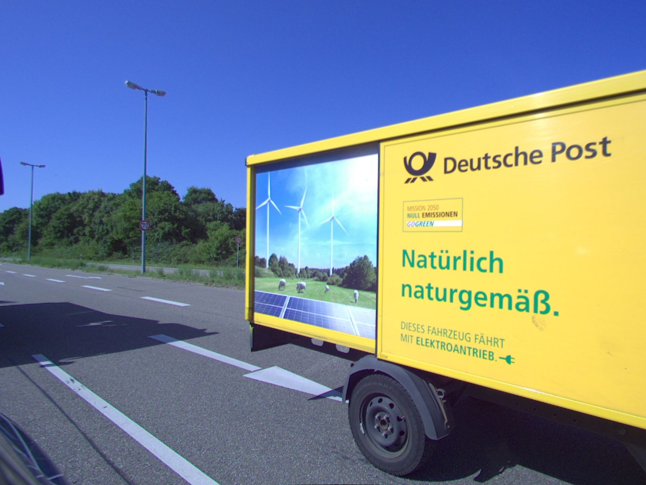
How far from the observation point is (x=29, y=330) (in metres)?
7.86

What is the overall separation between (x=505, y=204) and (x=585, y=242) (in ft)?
1.38

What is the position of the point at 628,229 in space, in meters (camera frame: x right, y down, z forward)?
(1.33, -0.06, 1.69)

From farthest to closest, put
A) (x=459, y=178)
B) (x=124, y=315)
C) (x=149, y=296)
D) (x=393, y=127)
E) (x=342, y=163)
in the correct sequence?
(x=149, y=296) > (x=124, y=315) > (x=342, y=163) > (x=393, y=127) > (x=459, y=178)

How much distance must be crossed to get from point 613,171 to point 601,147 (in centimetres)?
12

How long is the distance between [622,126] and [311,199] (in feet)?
6.64

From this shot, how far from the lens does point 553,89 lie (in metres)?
1.86

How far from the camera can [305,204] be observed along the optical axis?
3.21m

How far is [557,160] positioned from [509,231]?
1.30 ft

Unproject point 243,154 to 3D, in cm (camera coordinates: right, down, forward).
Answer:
(-68, -74, 351)

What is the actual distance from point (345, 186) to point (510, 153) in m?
1.20

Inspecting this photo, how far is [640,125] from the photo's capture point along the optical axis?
1.64 m

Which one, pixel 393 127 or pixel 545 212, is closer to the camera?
pixel 545 212

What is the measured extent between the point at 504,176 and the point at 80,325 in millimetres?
8831

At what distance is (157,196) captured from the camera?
181 feet

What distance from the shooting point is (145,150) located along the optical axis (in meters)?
23.1

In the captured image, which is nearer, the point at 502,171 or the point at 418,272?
the point at 502,171

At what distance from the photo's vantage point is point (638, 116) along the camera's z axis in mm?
1650

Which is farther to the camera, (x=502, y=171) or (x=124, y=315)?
(x=124, y=315)

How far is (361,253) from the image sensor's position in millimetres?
2773

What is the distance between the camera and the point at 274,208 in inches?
137

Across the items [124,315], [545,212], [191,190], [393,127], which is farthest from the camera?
[191,190]

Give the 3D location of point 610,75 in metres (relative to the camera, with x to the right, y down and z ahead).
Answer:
(1.25, -0.70, 1.69)
